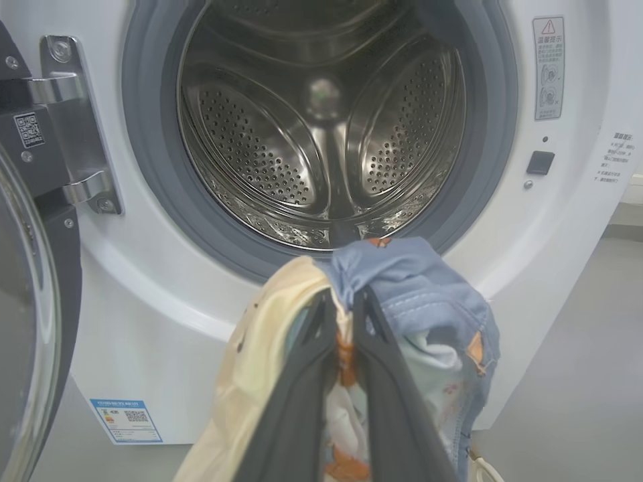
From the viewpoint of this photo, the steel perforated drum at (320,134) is 61.3cm away.
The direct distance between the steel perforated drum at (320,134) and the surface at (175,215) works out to 36.5cm.
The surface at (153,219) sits 32.1cm from the camera.
